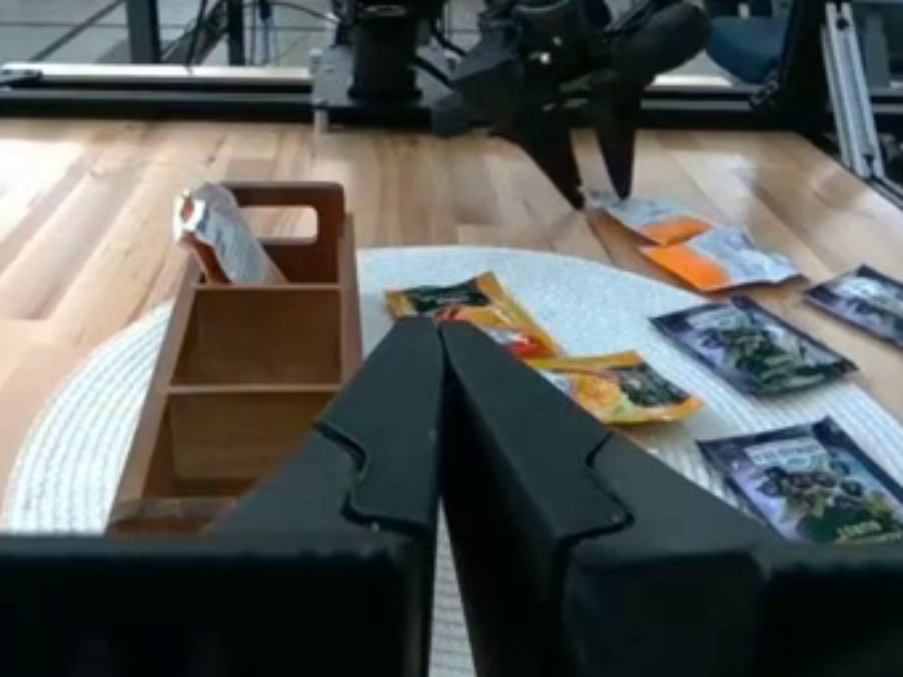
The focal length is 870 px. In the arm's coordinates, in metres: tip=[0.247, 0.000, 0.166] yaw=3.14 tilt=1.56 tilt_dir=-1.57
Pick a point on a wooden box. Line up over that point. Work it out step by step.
Wooden box: at (262, 342)
Where the gripper would land: below the picture
Offset right in the picture ~ -0.058 m
Offset up in the picture ~ 0.241 m
Picture right, in the arm's axes = (cos(yaw), sin(yaw)) = (cos(3.14), sin(3.14)) = (-1.000, 0.002)
Picture up, in the arm's axes = (-sin(yaw), cos(yaw)) = (-0.002, -1.000)
Move = offset right * picture right + offset up * picture up = -0.058 * (-1.000, 0.002) + 0.241 * (-0.002, -1.000) = (0.058, -0.241) m
Target = tip + move = (0.247, 0.000) + (0.058, -0.241) = (0.305, -0.241) m
Length of the move = sqrt(0.058**2 + (-0.241)**2) = 0.248 m
Lined up before moving (within 0.02 m)? 0.248 >= 0.02, so no
